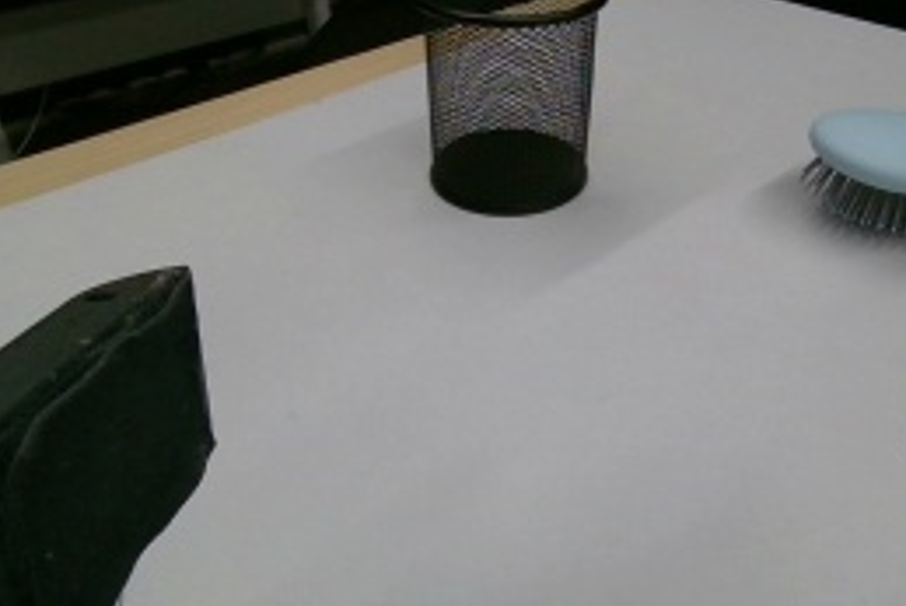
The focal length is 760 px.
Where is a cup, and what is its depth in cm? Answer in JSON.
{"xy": [533, 26], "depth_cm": 31.6}
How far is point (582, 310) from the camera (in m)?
0.32
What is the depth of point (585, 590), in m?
0.22
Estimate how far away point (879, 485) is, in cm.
24.8
